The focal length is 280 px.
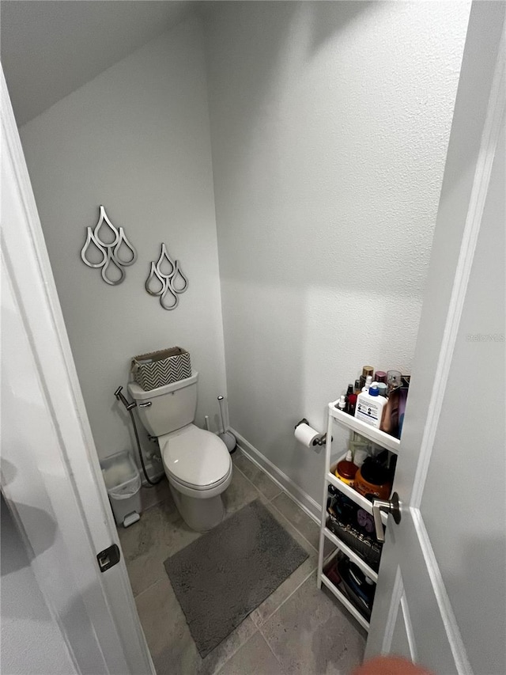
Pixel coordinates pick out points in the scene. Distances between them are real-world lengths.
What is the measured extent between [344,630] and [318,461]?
0.63 meters

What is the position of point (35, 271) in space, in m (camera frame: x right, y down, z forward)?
(-0.29, -0.09, 0.37)

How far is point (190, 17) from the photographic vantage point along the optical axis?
4.43 ft

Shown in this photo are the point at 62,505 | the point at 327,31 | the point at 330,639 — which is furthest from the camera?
the point at 330,639

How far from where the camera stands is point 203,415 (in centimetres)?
202

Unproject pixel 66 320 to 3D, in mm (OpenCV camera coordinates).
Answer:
(-932, -87, 1380)

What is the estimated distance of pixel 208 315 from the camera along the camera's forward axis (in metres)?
1.85

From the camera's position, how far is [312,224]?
3.69 feet

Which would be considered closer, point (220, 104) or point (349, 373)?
point (349, 373)

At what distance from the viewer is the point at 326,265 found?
3.65 ft

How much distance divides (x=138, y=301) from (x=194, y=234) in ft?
1.69

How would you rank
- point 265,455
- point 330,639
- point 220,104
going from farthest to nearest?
point 265,455 > point 220,104 > point 330,639

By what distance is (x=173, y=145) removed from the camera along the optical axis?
4.83ft

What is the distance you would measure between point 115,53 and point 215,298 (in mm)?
1201

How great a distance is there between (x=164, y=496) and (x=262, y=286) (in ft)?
4.79

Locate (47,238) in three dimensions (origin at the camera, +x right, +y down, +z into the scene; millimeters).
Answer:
(-931, -449, 1252)

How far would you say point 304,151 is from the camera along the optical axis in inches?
42.4

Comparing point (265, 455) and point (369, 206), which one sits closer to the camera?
point (369, 206)

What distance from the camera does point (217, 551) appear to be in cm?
142

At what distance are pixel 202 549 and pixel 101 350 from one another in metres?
1.18

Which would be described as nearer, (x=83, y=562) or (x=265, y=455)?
(x=83, y=562)

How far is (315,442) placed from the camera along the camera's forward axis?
1287 mm

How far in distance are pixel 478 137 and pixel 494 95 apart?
5 centimetres
